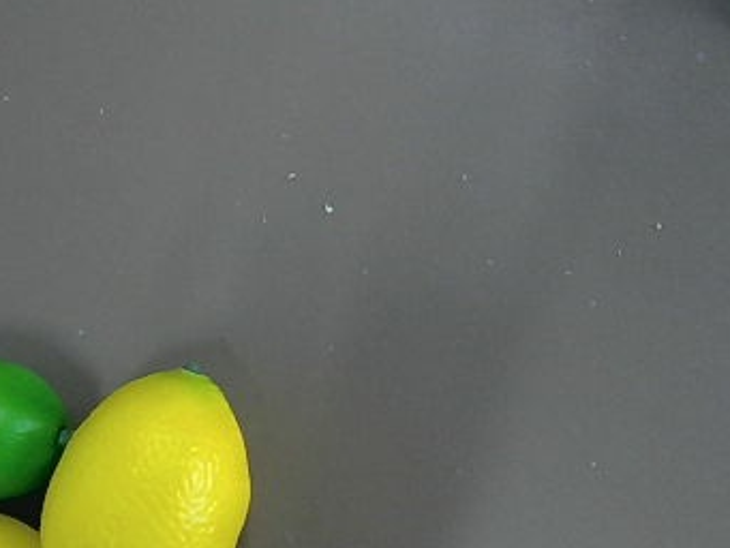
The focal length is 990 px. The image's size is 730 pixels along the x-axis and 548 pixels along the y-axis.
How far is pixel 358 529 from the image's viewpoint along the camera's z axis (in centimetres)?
35.6

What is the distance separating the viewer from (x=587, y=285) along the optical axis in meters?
0.36

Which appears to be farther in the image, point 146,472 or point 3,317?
point 3,317

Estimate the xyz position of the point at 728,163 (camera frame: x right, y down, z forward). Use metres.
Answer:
(0.128, -0.039, 0.356)

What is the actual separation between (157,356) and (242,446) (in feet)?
0.19

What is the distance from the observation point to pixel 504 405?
35.5 cm

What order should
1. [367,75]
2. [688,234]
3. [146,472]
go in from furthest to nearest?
[367,75]
[688,234]
[146,472]

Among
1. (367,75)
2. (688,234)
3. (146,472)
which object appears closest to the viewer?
(146,472)

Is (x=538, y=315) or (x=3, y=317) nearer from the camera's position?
(x=538, y=315)

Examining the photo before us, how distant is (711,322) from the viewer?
0.35 m

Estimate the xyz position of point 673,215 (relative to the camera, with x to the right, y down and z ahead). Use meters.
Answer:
(0.109, -0.021, 0.356)

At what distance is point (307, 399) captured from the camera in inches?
14.37

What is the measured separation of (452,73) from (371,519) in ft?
0.55

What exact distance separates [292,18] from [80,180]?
4.13 inches

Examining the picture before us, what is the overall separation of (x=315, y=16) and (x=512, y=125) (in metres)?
0.09

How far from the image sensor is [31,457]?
0.34 metres

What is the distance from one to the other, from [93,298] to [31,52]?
10.5 cm

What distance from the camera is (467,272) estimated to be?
1.191 ft

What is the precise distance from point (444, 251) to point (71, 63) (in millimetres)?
168

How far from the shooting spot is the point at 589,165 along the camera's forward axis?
0.36 m

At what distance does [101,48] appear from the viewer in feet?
1.29

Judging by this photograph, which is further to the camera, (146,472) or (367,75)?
(367,75)

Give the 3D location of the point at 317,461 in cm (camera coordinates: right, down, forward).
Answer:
(-1.7, 6.9, 36.1)
